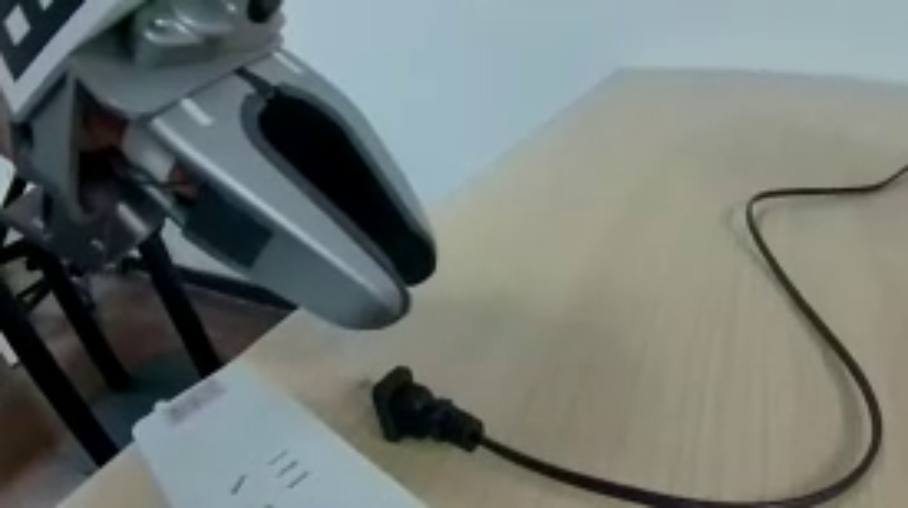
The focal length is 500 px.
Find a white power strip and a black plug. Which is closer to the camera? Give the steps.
White power strip: at (269, 466), depth ≈ 15.0 cm
Black plug: at (407, 413), depth ≈ 18.7 cm
Compare the depths: 15.0 < 18.7
Closer: white power strip
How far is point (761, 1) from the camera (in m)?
0.57
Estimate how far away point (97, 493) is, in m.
0.20
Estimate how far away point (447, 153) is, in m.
1.04
